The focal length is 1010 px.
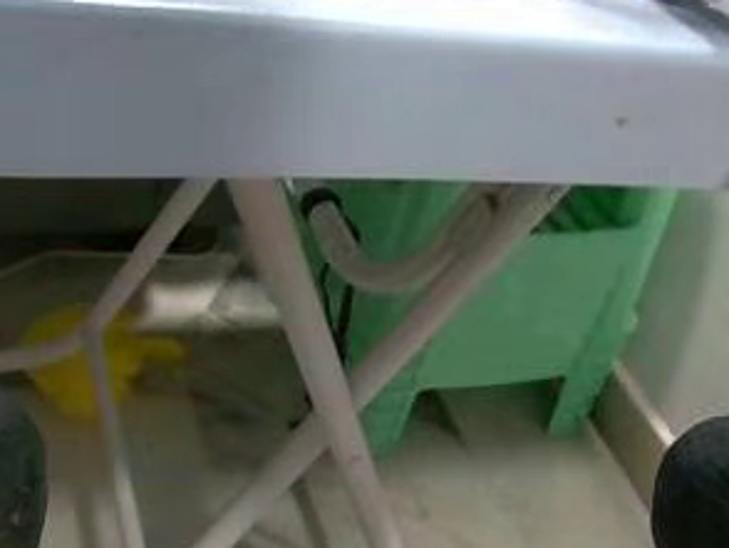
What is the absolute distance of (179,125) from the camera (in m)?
0.235

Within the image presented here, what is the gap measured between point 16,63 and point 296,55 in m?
0.063

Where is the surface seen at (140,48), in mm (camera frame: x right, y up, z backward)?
(-50, 50, -222)

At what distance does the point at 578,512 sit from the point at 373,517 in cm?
47.5

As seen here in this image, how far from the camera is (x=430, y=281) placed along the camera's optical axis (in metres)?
0.625

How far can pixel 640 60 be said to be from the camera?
10.61 inches

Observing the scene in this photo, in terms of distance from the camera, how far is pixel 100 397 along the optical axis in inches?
36.05

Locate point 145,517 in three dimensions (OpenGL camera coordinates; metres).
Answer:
(-0.216, -0.239, -0.962)

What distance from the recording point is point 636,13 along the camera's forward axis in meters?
0.280

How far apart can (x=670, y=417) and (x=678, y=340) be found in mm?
87

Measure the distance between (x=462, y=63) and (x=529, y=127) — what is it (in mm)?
28

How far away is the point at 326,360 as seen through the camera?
1.911 feet

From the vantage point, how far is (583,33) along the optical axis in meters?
0.263

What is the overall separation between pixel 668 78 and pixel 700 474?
198 millimetres

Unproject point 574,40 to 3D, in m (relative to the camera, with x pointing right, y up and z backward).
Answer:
(0.052, 0.058, -0.262)

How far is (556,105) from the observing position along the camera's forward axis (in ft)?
0.882

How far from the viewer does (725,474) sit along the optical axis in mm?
93
